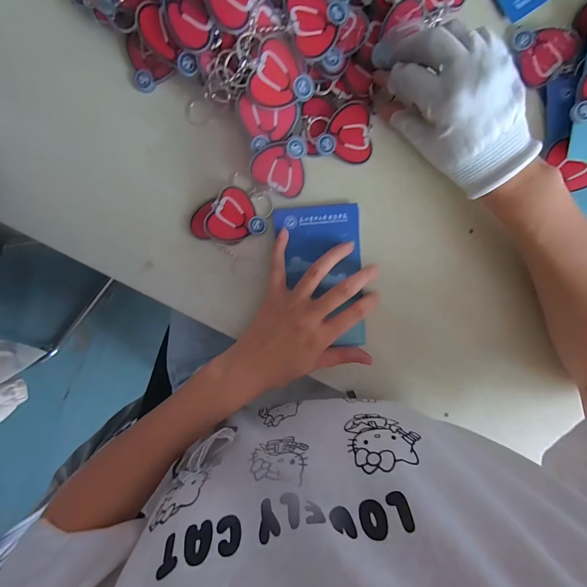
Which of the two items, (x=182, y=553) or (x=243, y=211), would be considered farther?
(x=243, y=211)

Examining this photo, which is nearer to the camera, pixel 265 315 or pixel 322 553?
pixel 322 553

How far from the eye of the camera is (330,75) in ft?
0.88

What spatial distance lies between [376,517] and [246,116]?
1.018 feet

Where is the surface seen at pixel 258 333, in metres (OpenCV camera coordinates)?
(-0.032, 0.037, 0.277)

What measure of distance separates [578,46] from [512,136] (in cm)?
14.2

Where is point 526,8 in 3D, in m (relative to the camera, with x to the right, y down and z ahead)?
(0.212, -0.259, 0.275)

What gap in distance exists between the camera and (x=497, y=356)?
0.30 meters

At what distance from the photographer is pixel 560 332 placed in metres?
0.28

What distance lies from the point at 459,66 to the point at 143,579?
38.8cm

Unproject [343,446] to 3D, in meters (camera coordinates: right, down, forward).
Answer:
(0.037, 0.113, 0.224)

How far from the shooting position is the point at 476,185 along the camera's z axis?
0.25m

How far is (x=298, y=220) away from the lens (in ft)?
0.95

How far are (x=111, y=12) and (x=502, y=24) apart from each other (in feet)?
1.13

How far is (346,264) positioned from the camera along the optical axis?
293 millimetres

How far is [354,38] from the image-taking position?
0.26 m

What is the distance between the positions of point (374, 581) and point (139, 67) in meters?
0.41

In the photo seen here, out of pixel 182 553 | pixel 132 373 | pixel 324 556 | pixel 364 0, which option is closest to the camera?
pixel 324 556

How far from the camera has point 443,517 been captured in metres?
0.17

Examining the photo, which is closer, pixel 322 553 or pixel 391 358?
pixel 322 553

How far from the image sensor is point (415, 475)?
0.629 feet

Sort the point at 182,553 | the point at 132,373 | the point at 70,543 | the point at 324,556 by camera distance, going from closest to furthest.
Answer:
the point at 324,556 < the point at 182,553 < the point at 70,543 < the point at 132,373

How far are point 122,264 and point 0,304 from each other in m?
0.96
